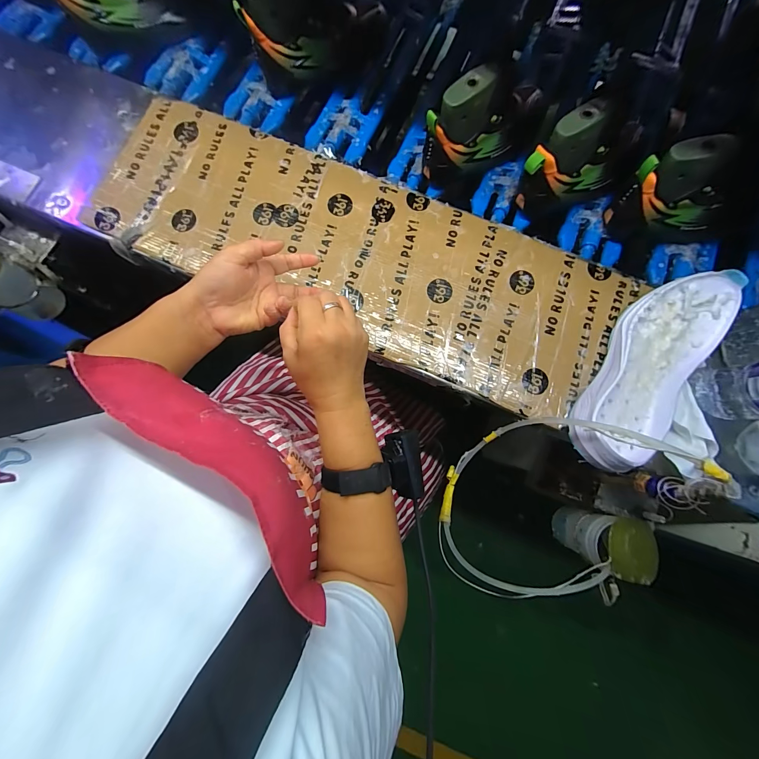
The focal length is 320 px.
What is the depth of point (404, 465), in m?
0.32
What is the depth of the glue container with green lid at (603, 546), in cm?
47.0
